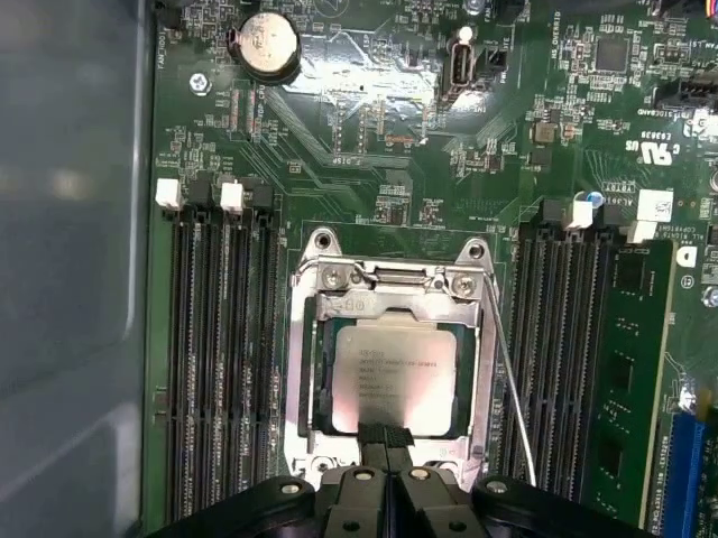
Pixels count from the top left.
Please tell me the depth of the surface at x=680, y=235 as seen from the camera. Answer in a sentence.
The camera is 16.7 cm from the surface at x=680, y=235.
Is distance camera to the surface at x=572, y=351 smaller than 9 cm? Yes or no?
no
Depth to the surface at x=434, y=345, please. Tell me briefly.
Estimated at 15.9 cm.
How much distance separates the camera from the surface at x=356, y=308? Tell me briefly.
Maybe 15.8 cm.
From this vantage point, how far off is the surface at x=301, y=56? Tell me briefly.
Somewhere near 15.8 cm.
